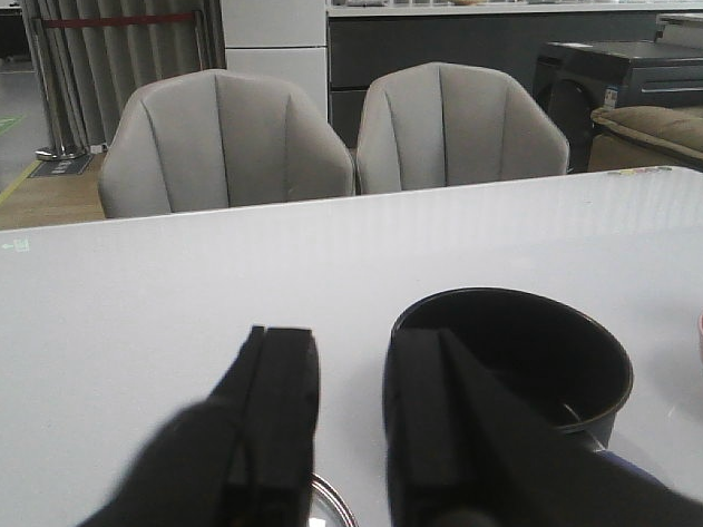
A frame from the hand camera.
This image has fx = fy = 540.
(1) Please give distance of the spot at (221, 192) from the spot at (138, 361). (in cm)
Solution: 65.6
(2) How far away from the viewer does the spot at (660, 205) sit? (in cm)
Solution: 87.8
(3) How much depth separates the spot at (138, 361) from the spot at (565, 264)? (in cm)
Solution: 16.6
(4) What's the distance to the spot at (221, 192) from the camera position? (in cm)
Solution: 114.6
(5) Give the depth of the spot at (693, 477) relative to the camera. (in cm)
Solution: 41.1
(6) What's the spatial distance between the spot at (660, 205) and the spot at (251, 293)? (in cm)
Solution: 66.6
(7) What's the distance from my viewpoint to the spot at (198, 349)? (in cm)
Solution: 55.7
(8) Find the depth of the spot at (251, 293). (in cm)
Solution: 65.2
